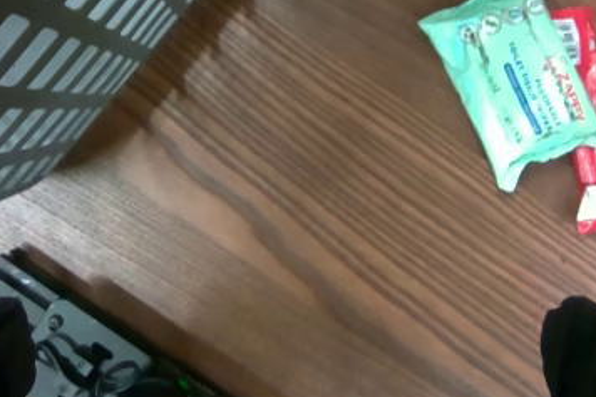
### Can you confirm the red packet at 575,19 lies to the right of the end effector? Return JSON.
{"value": true}

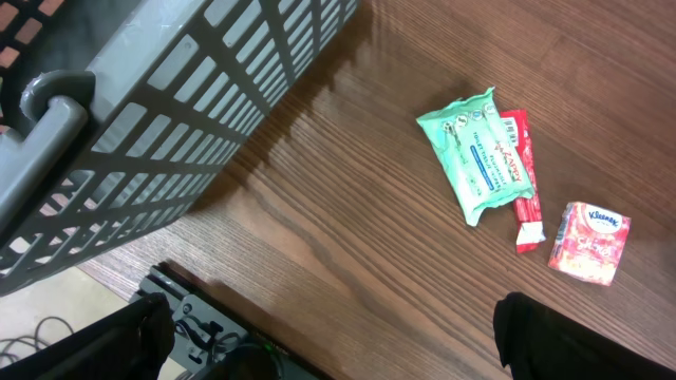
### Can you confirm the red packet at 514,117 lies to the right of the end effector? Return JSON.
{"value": true}

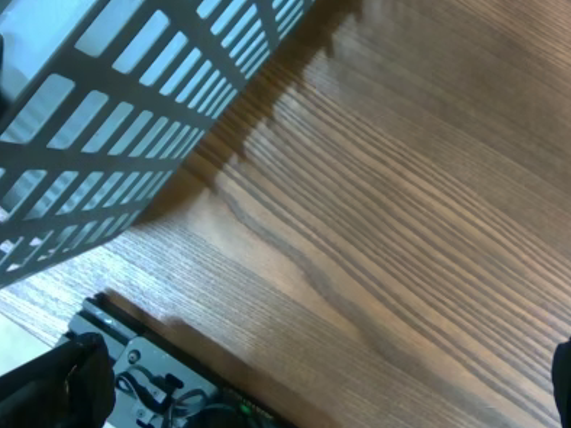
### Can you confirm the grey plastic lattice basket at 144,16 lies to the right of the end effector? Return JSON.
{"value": false}

